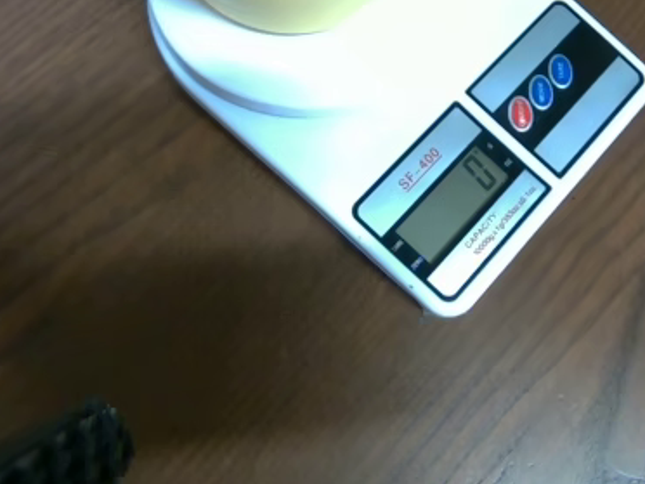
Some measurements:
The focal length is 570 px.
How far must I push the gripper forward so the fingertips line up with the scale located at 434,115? 0.166 metres.
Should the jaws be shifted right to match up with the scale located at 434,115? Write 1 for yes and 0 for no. 1
